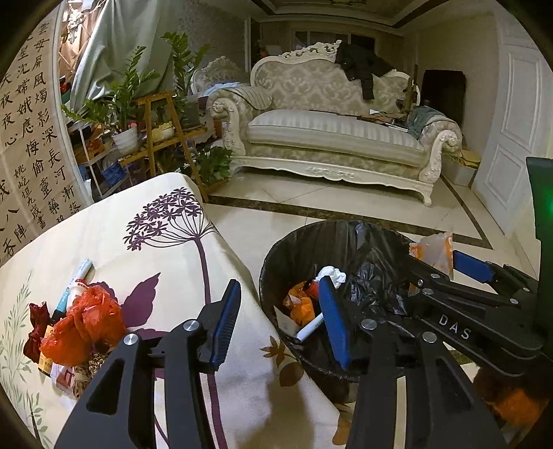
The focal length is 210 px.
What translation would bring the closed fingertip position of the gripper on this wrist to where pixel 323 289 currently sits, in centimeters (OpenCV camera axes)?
(2.5, -0.2, -1.5)

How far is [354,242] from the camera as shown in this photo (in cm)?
35.0

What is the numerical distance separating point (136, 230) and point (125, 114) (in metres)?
1.083

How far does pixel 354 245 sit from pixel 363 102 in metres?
1.781

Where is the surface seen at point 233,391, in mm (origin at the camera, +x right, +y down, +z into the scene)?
(-29, 101, 104)

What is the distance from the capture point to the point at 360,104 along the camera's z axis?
1544mm

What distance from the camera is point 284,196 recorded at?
56.09 inches

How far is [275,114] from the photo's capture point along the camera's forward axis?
1341 mm

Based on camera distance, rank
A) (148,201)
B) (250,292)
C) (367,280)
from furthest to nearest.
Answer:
1. (367,280)
2. (148,201)
3. (250,292)

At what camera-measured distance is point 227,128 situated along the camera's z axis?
138.1cm

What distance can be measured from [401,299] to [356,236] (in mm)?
138

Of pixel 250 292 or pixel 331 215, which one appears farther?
pixel 331 215

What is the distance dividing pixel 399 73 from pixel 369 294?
7.085 ft

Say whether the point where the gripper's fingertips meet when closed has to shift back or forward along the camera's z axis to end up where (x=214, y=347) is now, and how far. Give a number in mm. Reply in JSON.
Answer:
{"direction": "back", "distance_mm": 61}

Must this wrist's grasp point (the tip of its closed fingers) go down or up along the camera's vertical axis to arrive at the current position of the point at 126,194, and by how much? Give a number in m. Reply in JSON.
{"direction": "up", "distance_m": 0.099}

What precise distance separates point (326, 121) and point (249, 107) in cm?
55.5

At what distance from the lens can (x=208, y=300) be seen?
156 mm

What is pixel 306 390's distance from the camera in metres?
0.105

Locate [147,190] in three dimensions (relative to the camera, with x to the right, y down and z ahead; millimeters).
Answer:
(-214, -68, 293)

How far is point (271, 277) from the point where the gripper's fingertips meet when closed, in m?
0.163

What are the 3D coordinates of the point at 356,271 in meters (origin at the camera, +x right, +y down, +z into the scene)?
(0.130, 0.066, 0.339)

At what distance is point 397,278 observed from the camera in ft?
1.069

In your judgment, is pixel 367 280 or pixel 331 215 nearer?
pixel 367 280

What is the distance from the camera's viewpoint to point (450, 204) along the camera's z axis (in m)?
1.434

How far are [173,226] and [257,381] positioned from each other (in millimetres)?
186

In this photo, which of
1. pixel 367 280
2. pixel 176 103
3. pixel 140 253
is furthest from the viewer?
pixel 176 103

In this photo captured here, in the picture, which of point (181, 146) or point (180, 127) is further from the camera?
point (181, 146)
